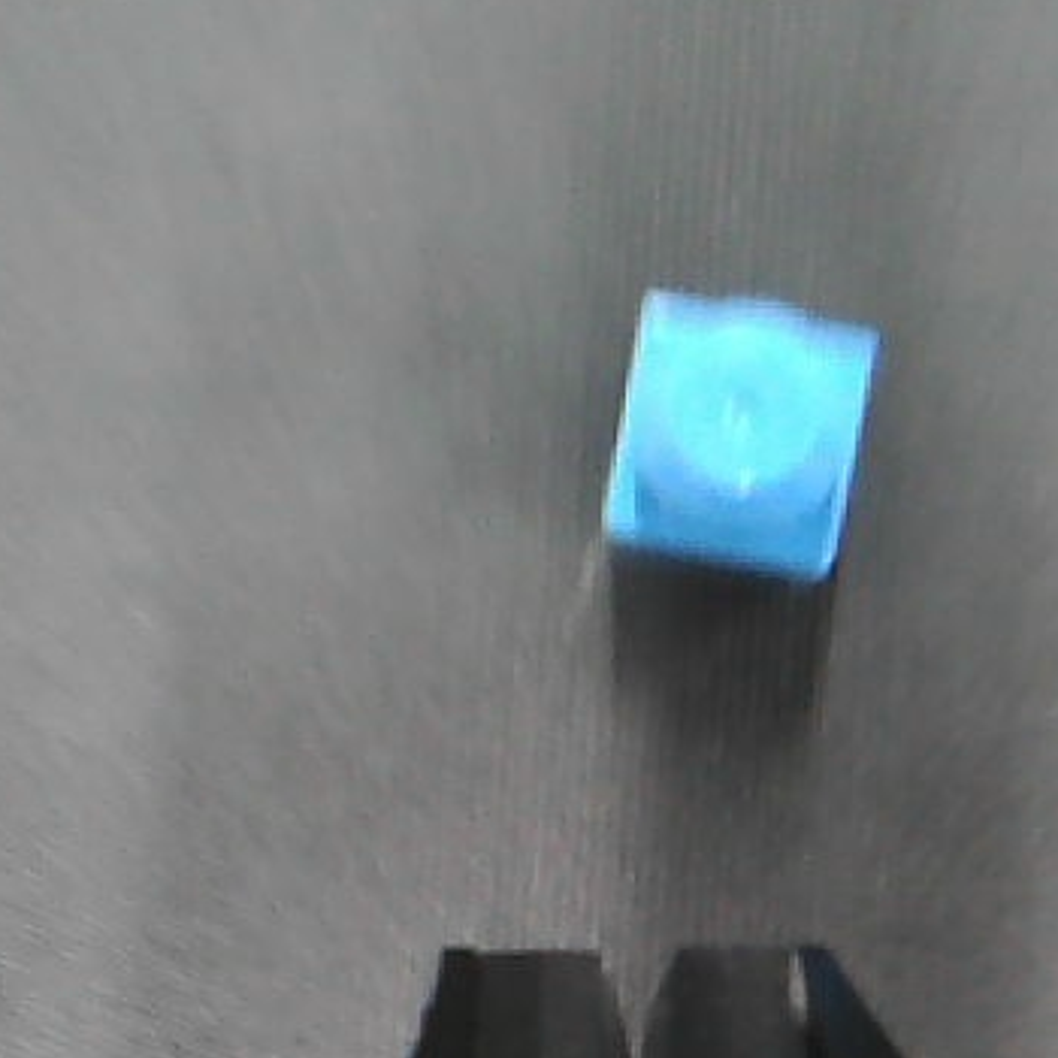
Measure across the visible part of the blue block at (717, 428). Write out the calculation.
Physical span ≈ 2.8 cm
Endpoints: (624, 411), (853, 453)
Span in the image = √((853 - 624)² + (453 - 411)²) = 233 px
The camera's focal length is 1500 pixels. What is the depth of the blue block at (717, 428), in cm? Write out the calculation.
Distance = focal length · physical span / span in the image = 1500 · 2.8 / 233 = 18.0 cm
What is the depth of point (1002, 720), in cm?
23.5
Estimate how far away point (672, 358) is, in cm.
17.7
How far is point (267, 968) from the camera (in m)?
0.236
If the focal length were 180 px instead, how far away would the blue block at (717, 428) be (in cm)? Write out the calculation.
Distance = focal length · physical span / span in the image = 180 · 2.8 / 233 = 2.2 cm
